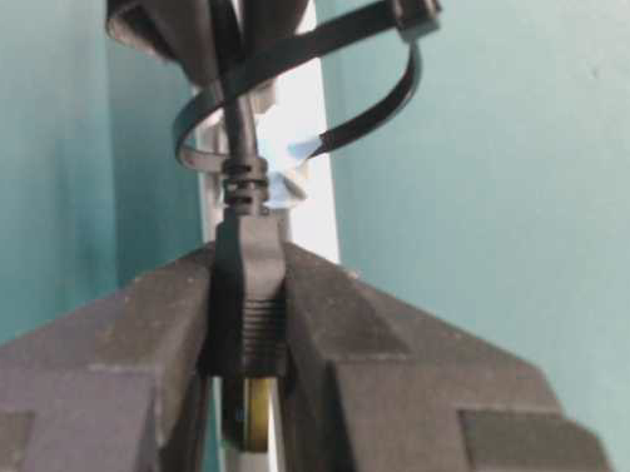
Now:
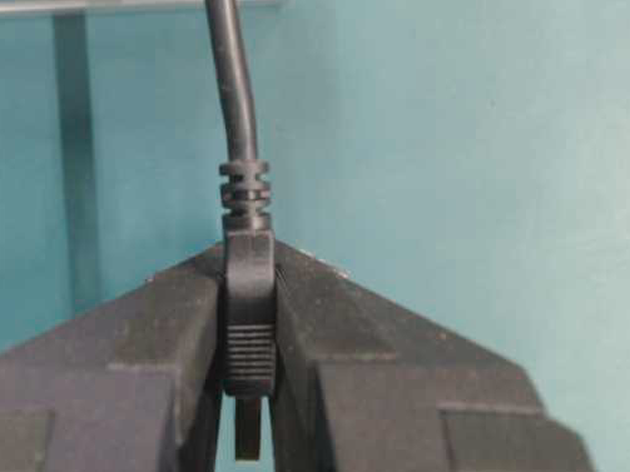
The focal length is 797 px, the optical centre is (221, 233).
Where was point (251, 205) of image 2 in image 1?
moved
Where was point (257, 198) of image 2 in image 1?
moved
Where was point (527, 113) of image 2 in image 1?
out of view
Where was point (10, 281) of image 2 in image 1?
out of view
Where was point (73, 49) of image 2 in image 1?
out of view
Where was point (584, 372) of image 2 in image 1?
out of view
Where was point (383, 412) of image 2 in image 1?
on the gripper
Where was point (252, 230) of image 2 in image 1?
moved
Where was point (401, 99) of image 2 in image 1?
out of view
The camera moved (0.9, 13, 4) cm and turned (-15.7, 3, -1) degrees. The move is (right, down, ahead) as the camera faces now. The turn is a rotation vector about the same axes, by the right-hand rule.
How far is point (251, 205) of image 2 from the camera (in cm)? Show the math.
In image 1: it moved, so can't triangulate
Estimated depth ~ 13.2 cm
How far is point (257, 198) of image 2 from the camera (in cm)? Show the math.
In image 1: it moved, so can't triangulate
Estimated depth ~ 13.3 cm
